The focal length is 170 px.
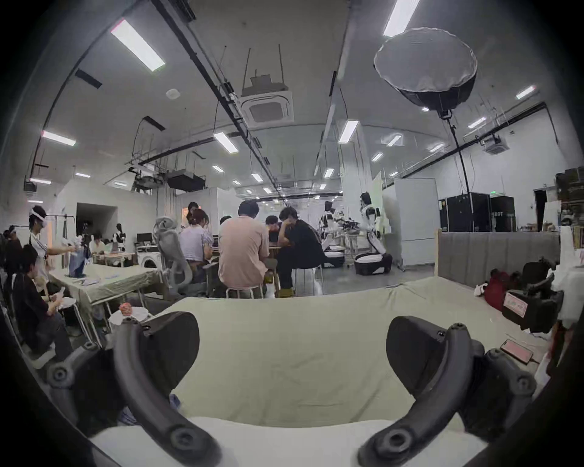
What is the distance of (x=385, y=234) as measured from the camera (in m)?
3.561

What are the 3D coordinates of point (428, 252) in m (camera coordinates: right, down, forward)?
(2.753, 0.363, 2.793)

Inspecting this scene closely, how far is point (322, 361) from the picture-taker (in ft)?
1.579

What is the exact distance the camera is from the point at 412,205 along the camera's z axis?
9.381ft

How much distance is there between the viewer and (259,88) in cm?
220.9

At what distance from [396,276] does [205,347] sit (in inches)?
119.69

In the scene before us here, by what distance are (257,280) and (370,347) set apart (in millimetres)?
1134

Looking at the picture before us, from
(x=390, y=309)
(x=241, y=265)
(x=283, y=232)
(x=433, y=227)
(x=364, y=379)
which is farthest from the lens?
(x=433, y=227)

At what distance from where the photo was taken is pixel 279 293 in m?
2.345

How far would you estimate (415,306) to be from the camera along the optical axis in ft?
2.399

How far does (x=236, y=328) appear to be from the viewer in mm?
725

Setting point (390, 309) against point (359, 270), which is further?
point (359, 270)

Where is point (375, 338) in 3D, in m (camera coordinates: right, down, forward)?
(0.331, 0.416, 0.558)

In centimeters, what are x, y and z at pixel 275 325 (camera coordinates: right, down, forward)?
(-8.3, 43.9, 75.6)

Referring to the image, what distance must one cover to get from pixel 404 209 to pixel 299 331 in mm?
3214

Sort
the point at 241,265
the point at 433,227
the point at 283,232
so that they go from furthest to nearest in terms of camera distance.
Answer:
the point at 433,227, the point at 283,232, the point at 241,265

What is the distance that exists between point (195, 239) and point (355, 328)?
1687 millimetres

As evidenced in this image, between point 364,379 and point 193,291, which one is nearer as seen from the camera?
point 364,379

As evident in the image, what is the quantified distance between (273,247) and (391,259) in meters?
2.211

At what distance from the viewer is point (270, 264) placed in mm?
1977

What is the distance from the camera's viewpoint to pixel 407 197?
2878 mm

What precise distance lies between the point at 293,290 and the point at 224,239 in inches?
53.49
